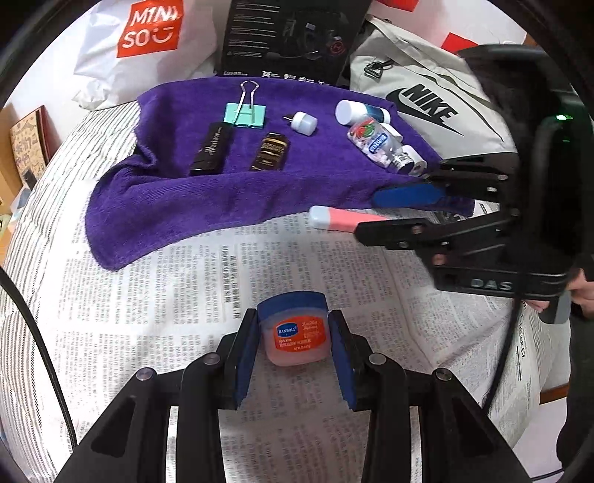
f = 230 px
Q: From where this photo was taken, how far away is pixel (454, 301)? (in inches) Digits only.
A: 6.6
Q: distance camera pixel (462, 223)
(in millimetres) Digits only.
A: 95
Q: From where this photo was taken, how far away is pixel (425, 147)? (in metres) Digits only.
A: 0.244
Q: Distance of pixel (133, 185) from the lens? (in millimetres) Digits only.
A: 106
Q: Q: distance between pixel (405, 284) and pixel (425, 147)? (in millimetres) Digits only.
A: 208
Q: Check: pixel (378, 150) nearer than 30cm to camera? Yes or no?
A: Yes
